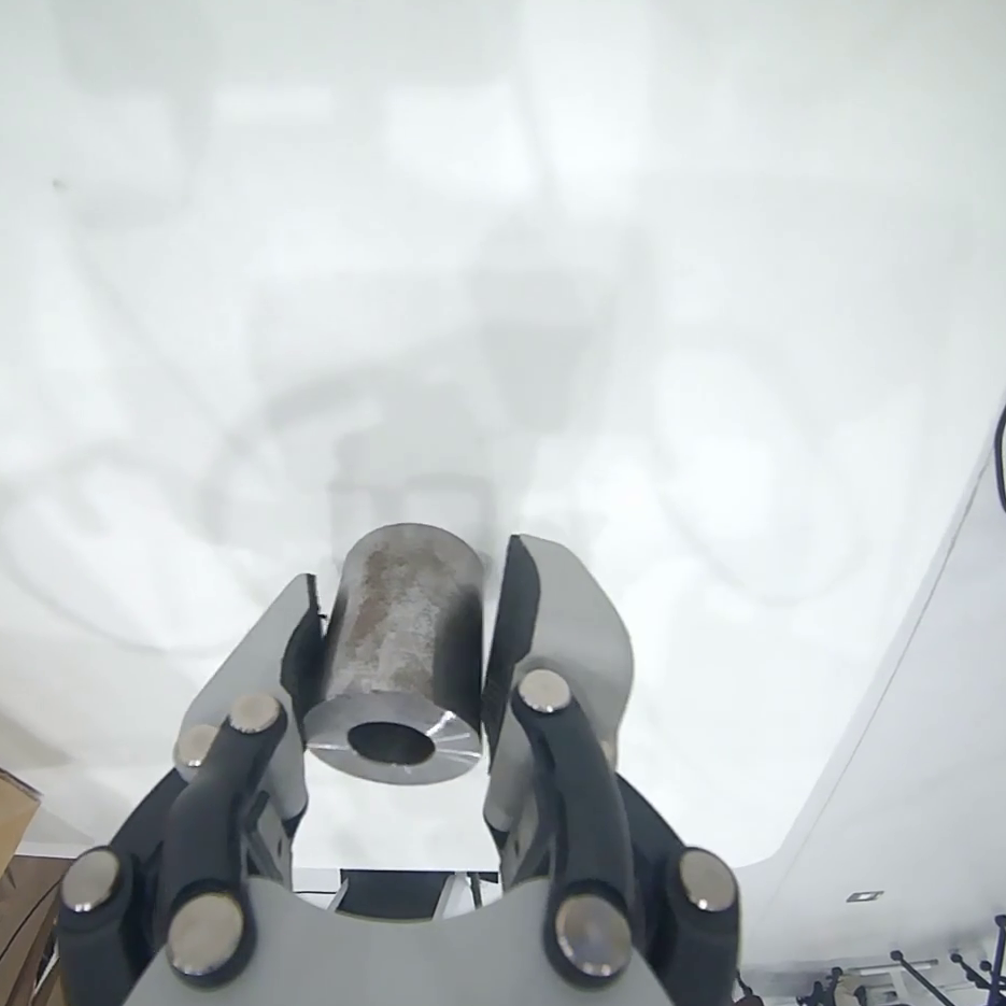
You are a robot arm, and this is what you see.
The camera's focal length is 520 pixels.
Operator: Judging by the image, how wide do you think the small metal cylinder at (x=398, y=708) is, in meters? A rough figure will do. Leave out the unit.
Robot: 0.03
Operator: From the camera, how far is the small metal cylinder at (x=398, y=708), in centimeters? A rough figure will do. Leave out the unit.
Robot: 9
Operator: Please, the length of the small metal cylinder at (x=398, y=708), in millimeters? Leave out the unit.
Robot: 56
